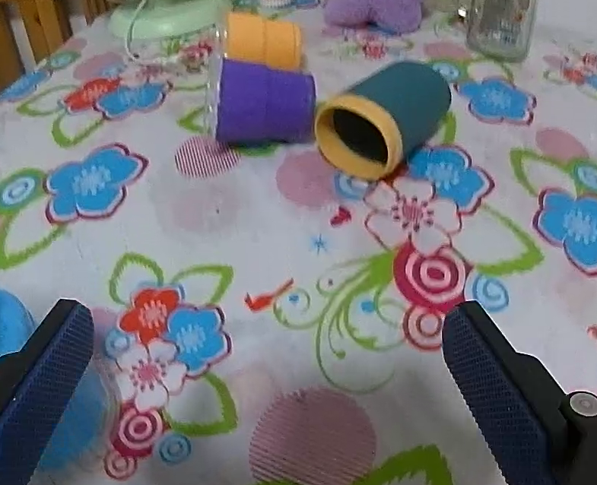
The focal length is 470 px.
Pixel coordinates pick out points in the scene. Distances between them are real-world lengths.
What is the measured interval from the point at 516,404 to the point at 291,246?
22.0 centimetres

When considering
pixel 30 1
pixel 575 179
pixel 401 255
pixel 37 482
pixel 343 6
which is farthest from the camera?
pixel 30 1

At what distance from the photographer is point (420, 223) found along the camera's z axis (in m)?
0.303

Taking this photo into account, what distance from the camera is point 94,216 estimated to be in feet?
1.024

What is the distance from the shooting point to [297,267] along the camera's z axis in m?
0.280

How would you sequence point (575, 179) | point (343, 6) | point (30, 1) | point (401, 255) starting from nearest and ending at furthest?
point (401, 255) → point (575, 179) → point (343, 6) → point (30, 1)

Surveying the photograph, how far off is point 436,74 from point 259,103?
144 mm

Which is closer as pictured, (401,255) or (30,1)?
(401,255)

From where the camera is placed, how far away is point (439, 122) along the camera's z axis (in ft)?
1.159

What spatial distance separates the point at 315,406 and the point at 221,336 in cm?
6.4

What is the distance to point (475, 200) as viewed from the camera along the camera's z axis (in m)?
0.316

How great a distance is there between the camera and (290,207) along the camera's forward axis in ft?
1.034

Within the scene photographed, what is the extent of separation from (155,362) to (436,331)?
5.98 inches

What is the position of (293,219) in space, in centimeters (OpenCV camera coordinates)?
(-0.3, -1.5, 30.8)

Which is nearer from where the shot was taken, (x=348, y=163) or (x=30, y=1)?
(x=348, y=163)

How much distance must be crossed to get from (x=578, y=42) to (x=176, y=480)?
667 mm

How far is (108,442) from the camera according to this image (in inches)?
8.04

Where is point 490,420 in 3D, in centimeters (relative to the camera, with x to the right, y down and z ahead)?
(4.1, 3.9, 8.9)

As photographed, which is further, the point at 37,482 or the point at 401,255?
the point at 401,255

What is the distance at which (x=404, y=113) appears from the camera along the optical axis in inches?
12.10

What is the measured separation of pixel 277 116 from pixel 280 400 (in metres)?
0.199

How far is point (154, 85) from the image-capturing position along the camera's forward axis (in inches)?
17.19

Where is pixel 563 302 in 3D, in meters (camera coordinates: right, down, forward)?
(0.162, 0.042, 0.254)
